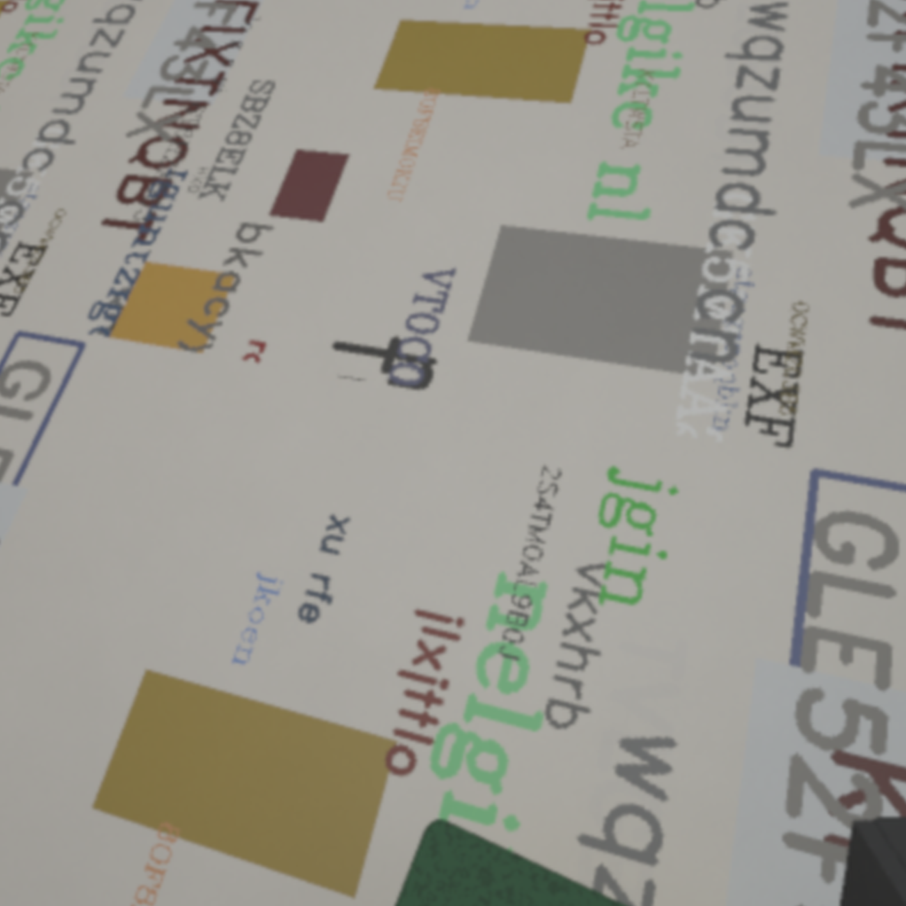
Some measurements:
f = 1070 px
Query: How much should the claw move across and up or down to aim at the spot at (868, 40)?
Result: right: 15.3 centimeters; up: 7.9 centimeters
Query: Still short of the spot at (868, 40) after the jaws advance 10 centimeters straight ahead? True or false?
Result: true
